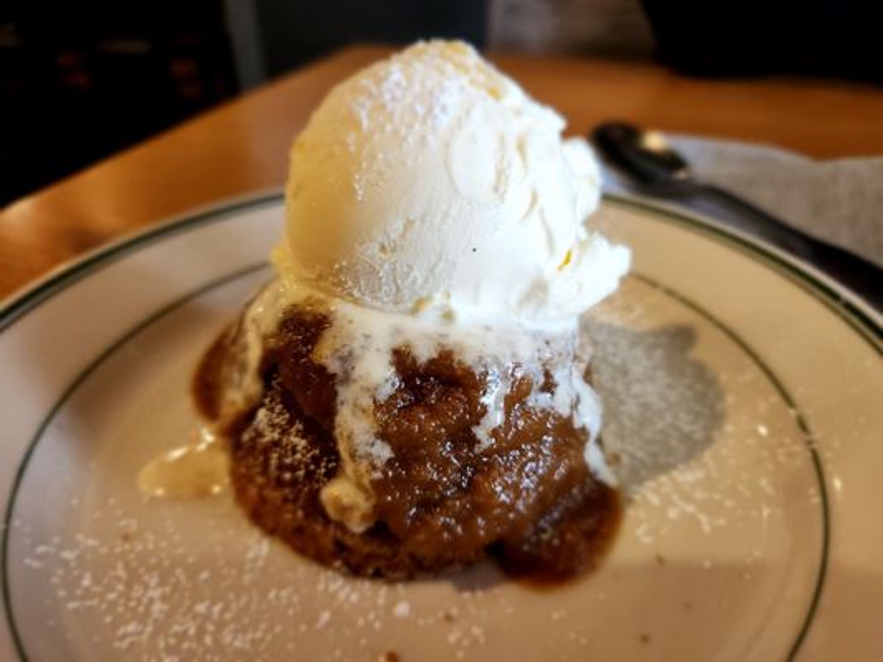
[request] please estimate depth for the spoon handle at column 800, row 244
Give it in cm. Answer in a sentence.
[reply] The camera is separated from the spoon handle at column 800, row 244 by 32.1 centimeters.
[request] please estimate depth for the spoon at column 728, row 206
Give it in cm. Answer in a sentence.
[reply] The camera is separated from the spoon at column 728, row 206 by 34.5 centimeters.
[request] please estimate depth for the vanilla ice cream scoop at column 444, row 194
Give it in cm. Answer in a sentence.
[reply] The camera is separated from the vanilla ice cream scoop at column 444, row 194 by 23.9 centimeters.
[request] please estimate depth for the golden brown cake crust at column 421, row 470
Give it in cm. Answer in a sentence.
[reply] The camera is separated from the golden brown cake crust at column 421, row 470 by 24.5 centimeters.
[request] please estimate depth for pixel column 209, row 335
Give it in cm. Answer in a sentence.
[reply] The camera is separated from pixel column 209, row 335 by 30.5 centimeters.
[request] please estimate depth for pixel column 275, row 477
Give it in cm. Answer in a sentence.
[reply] The camera is separated from pixel column 275, row 477 by 26.2 centimeters.
